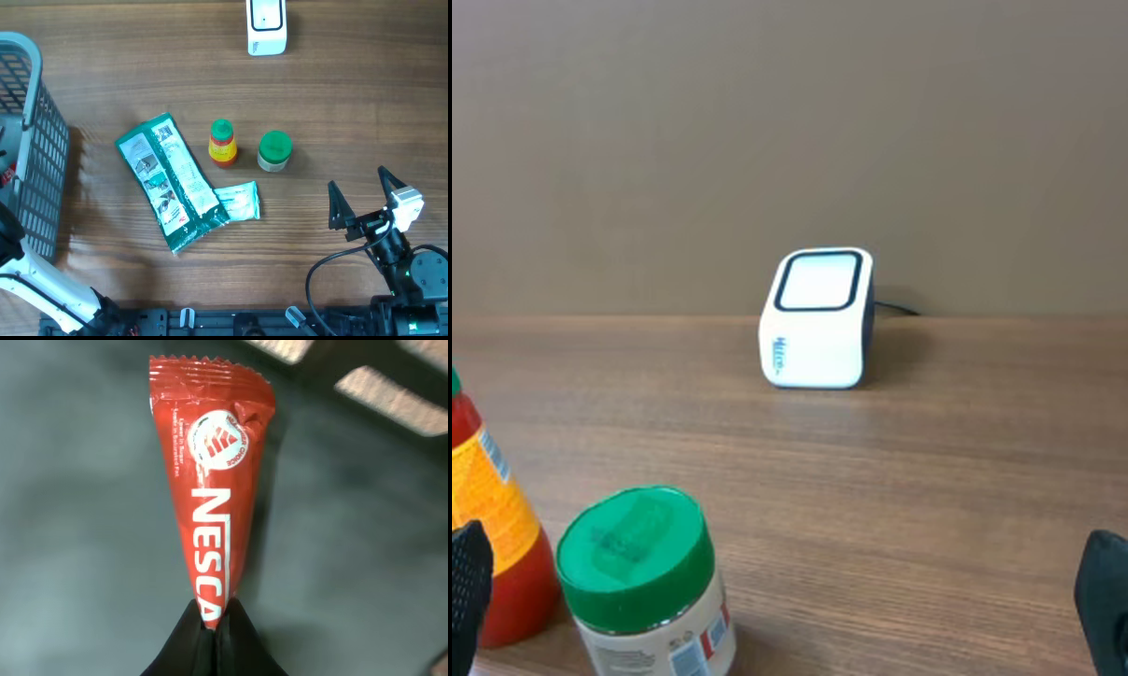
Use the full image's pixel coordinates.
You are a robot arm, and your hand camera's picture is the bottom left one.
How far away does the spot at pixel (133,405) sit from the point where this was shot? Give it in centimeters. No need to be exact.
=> Around 9 cm
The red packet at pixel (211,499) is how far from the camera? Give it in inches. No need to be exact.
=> Around 3 in
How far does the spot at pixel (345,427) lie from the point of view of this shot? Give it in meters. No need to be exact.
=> Around 0.09 m
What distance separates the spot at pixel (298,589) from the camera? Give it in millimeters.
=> Around 94 mm
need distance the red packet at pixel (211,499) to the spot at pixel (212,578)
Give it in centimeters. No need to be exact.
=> Around 2 cm
